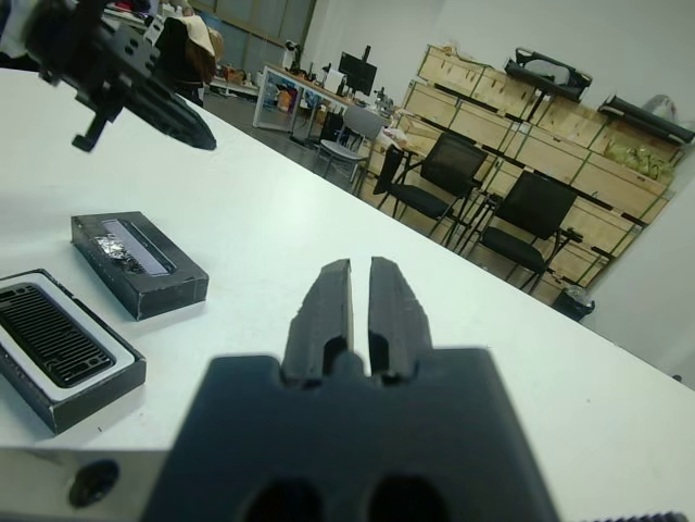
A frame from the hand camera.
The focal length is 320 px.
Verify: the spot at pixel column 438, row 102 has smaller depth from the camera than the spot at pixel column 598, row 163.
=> no
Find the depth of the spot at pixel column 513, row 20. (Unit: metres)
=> about 2.60 metres
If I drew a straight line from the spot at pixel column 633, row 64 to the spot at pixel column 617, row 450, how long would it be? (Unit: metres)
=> about 3.12 metres
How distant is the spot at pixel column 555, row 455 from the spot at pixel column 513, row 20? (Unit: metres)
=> about 3.43 metres
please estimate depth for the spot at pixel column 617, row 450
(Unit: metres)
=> about 0.31 metres
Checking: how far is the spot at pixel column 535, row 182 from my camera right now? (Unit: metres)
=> about 2.23 metres
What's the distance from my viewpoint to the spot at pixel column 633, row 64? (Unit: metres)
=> about 2.25 metres
